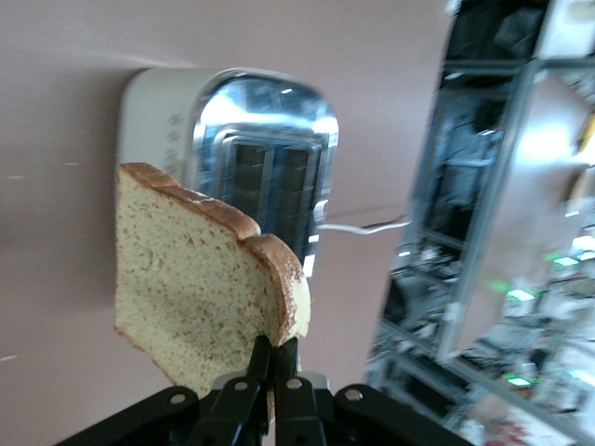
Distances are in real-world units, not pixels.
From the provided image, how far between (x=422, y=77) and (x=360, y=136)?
0.677ft

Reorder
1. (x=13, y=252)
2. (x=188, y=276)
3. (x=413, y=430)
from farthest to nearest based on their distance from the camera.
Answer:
(x=13, y=252), (x=188, y=276), (x=413, y=430)

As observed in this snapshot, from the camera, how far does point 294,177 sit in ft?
1.099

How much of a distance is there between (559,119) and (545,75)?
0.360m

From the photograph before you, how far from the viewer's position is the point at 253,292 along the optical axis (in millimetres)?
151

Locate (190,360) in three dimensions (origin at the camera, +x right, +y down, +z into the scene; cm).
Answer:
(-5.6, 7.0, 18.3)

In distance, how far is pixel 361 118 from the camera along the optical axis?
24.97 inches

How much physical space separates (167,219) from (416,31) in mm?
659

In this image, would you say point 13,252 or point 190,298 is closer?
point 190,298

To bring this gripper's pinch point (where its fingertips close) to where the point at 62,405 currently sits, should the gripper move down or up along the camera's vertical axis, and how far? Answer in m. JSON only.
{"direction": "down", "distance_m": 0.161}

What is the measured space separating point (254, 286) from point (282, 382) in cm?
4.3

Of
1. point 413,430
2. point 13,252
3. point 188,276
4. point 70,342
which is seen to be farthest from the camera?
point 70,342

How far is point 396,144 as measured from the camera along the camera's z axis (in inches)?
28.72

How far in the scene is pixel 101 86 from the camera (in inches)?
14.04

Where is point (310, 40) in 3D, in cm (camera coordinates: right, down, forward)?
(1.5, -26.2, 51.0)

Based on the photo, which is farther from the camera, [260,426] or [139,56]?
[139,56]

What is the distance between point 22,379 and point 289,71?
19.55 inches

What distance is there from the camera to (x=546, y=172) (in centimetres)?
160.0

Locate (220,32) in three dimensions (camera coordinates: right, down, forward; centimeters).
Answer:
(-9.3, -22.5, 42.0)

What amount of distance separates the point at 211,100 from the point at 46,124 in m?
0.196

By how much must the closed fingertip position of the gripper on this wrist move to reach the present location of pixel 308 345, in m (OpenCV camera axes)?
(0.028, 0.191, 0.583)

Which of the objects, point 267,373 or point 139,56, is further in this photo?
point 139,56

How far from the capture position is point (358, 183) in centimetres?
68.9

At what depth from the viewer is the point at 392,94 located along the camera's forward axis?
67.2 cm

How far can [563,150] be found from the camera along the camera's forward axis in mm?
1691

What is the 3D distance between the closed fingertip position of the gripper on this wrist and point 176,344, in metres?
0.060

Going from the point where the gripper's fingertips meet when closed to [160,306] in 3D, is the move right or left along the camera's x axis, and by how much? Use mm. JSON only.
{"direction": "left", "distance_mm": 64}
